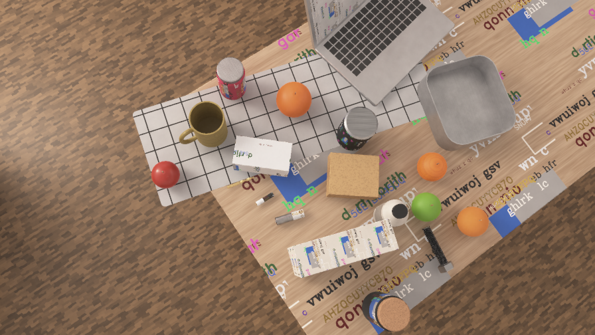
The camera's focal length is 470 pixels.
Prompt: What is the depth value of the bolt at (437, 251) (cm)? Number only.
Response: 104.4

Prompt: depth from camera for the box at (352, 176)
I need it in cm. Number only.
Response: 103.8

Prompt: Depth estimate for the bottle at (392, 212), please. I need it in cm. Number only.
Response: 96.7

Prompt: The spot at pixel (416, 72) vs the spot at pixel (145, 200): is the first one nearer the camera?
Response: yes

Prompt: Along the viewing direction, how far away is the battery at (289, 217) (cm)? Number only.
Response: 103.6

Prompt: What's the camera depth reading for the spot at pixel (354, 45) (cm)? Number only.
Response: 113.5

